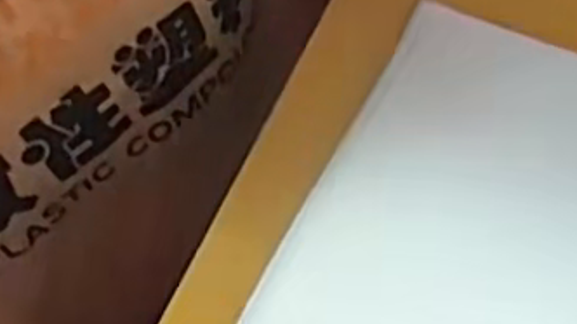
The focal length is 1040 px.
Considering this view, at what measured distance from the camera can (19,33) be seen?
0.514 m

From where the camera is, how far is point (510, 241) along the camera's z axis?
0.423 meters

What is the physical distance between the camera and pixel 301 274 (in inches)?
16.82

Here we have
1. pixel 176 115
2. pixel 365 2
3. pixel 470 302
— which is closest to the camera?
pixel 470 302

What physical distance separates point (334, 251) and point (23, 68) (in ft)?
0.635

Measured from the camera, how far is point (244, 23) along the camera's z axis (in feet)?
2.041

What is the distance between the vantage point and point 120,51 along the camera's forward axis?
1.822 feet

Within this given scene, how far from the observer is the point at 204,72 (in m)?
0.608

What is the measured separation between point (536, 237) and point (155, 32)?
9.58 inches

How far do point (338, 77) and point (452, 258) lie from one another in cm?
12.9

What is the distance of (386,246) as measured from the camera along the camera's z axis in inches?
16.93

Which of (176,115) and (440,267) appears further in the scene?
(176,115)

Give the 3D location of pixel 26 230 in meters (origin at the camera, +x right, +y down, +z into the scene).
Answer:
(-0.144, 0.038, 0.598)

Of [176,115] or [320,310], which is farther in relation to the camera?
[176,115]

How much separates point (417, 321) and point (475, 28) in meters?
0.144

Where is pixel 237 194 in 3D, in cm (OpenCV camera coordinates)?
(-2.3, 1.4, 47.1)

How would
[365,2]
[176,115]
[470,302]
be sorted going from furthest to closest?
1. [176,115]
2. [365,2]
3. [470,302]

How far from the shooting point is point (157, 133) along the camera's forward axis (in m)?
0.614

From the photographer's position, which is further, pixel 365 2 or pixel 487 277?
pixel 365 2

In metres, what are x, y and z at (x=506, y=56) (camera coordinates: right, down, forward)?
(0.098, -0.048, 0.462)

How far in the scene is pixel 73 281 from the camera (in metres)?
0.666

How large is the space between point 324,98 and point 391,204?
8.9 centimetres

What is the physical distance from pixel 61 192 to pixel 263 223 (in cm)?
17.4
